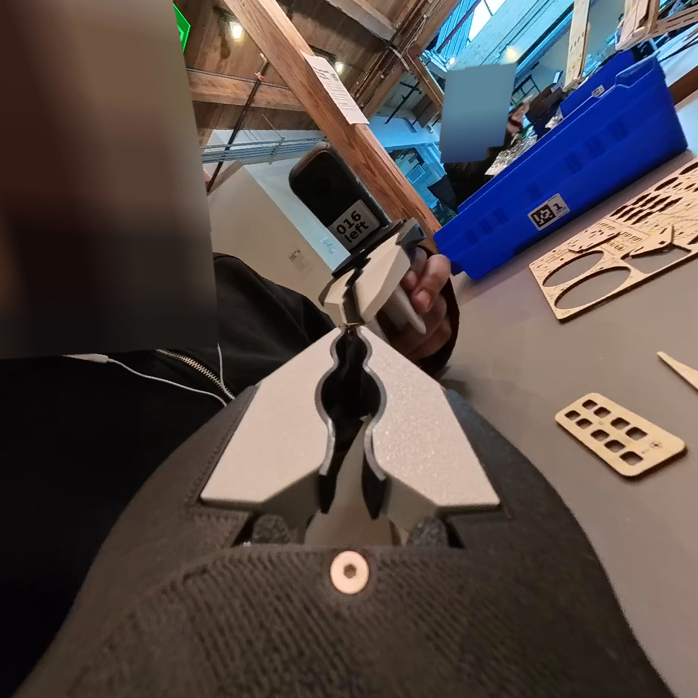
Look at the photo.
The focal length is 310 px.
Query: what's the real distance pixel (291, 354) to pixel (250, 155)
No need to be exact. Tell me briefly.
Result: A straight line from pixel (291, 354) to pixel (250, 155) would be 4.57 metres long.
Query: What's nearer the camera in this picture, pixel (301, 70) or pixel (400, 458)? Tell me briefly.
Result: For pixel (301, 70) versus pixel (400, 458), closer to the camera is pixel (400, 458).
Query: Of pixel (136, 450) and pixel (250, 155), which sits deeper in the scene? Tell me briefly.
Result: Of pixel (136, 450) and pixel (250, 155), the one farther from the camera is pixel (250, 155).
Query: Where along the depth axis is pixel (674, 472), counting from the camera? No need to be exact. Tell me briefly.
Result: The distance from the camera to pixel (674, 472) is 0.12 metres.
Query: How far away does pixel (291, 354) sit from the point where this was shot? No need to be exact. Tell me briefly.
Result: Looking through the camera, pixel (291, 354) is about 0.39 metres away.
